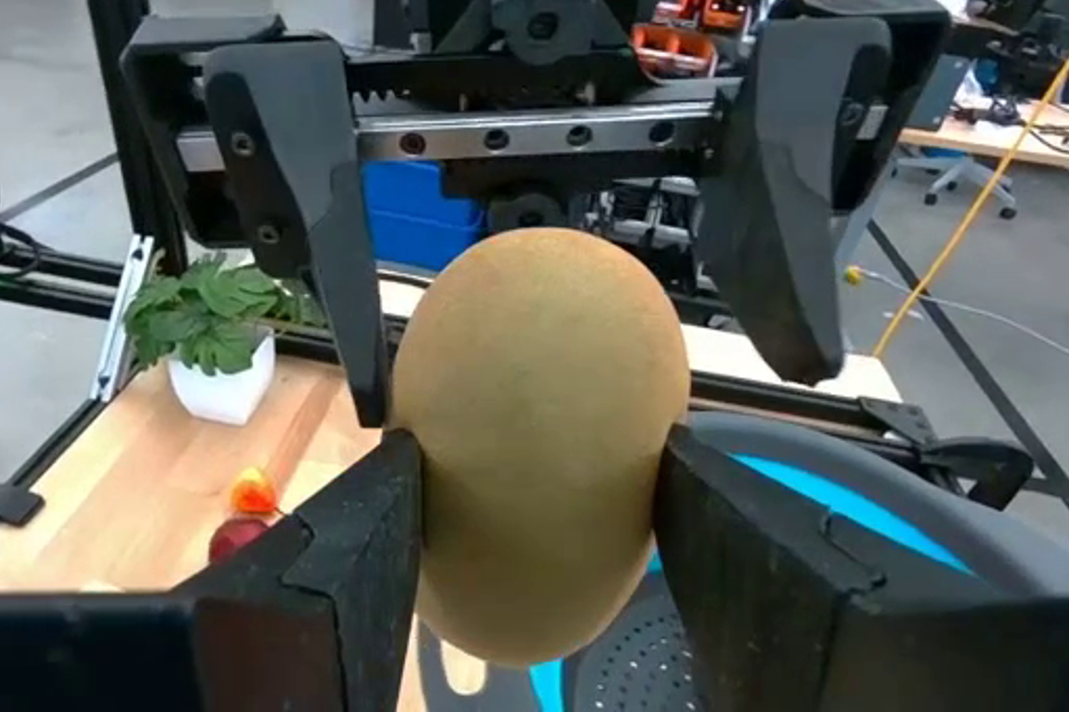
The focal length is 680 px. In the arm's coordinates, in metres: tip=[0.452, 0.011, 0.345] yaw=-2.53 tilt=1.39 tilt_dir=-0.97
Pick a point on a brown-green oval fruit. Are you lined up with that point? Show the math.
Brown-green oval fruit: pixel (539, 368)
Going straight down, the gripper lands at: (531, 453)
Offset right in the picture ≈ -0.002 m
Offset up in the picture ≈ -0.002 m
Picture right, in the arm's axes = (cos(yaw), sin(yaw)) = (cos(-2.53), sin(-2.53)) = (-0.819, -0.574)
Picture up, in the arm's axes = (-sin(yaw), cos(yaw)) = (0.574, -0.819)
Move = offset right × picture right + offset up × picture up = -0.002 × (-0.819, -0.574) + (-0.002) × (0.574, -0.819) = (0.000, 0.003) m
Target = tip + move = (0.452, 0.011) + (0.000, 0.003) = (0.452, 0.014) m
Distance to move = √(0.000² + 0.003²) = 0.003 m
Lined up (within 0.02 m)? 0.003 < 0.02, so yes
